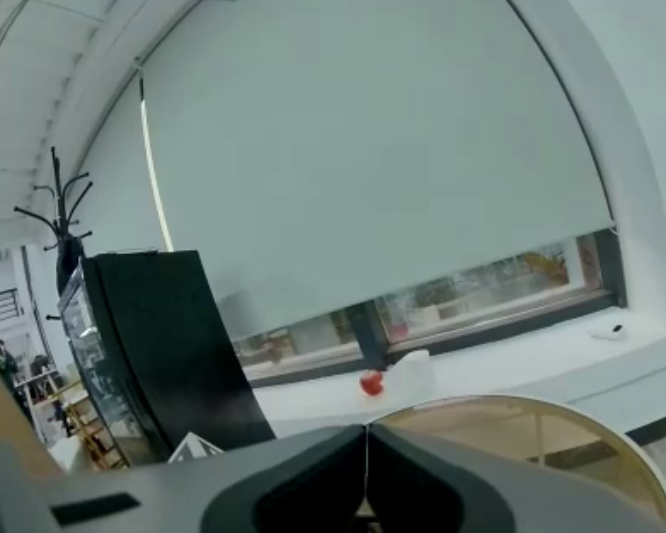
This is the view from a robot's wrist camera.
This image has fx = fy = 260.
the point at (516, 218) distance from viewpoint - 61.8 centimeters.
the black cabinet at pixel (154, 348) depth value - 62.0 centimeters.
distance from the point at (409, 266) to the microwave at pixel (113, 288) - No microwave visible.
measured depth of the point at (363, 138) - 78.3 centimeters.
